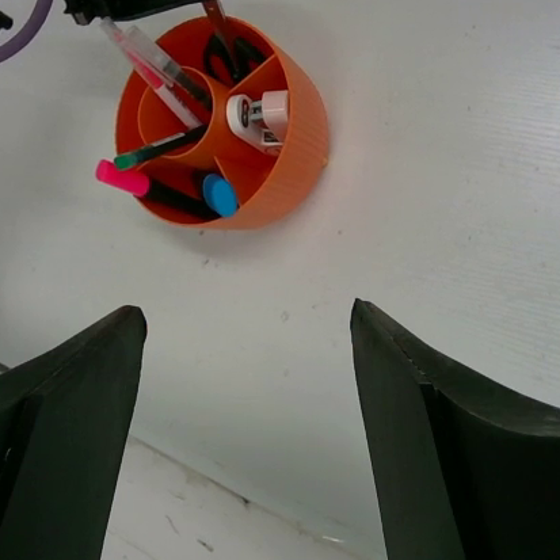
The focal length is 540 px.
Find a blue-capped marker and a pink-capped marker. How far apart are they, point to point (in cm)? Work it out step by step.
Blue-capped marker: pixel (220, 195), depth ≈ 34.9 cm
Pink-capped marker: pixel (111, 171), depth ≈ 36.8 cm
Offset across the image ≈ 7.8 cm
Depth offset = 36.8 - 34.9 = 1.9 cm
Straight-line distance = sqrt(offset across the image^2 + depth offset^2) = sqrt(7.8^2 + 1.9^2) = 8.0 cm
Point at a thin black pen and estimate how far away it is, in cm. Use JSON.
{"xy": [159, 148], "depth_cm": 36.0}
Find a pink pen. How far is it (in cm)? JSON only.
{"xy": [155, 80], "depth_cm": 35.4}
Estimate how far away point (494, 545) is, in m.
0.063
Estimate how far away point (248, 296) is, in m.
0.459
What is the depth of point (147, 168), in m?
0.374
